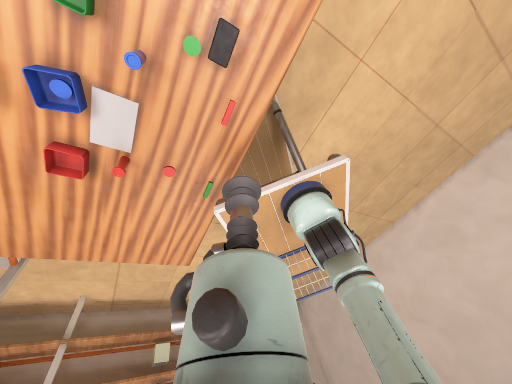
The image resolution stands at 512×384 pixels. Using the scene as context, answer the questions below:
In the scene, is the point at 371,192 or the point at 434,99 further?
the point at 371,192

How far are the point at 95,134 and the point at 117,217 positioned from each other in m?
0.365

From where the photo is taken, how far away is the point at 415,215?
2.750m

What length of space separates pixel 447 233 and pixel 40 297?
15.816ft

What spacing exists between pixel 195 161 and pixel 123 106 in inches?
10.33

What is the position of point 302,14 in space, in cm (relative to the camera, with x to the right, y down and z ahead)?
(12.5, -47.6, 52.5)

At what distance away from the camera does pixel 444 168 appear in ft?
7.823

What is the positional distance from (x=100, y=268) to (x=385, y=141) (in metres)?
3.212

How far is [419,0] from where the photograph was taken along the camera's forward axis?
1.221 m

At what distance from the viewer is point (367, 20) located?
1225 mm

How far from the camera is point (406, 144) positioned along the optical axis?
1.982 metres

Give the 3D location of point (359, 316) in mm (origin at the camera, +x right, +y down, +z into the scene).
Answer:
(190, 229, 360)

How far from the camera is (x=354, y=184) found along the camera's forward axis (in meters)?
2.189

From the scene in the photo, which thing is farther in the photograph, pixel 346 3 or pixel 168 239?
pixel 346 3

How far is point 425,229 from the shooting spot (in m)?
2.618

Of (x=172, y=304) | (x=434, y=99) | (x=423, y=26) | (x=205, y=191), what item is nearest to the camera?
(x=172, y=304)

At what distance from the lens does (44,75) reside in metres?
0.483

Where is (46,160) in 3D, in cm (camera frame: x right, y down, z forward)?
(-60.8, -9.1, 56.8)

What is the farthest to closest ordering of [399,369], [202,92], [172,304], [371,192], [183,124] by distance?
[371,192], [183,124], [202,92], [399,369], [172,304]

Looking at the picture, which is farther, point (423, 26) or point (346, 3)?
point (423, 26)

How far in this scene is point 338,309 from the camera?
3.429 metres

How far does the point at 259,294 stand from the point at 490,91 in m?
2.930

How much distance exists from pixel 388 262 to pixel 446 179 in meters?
1.363
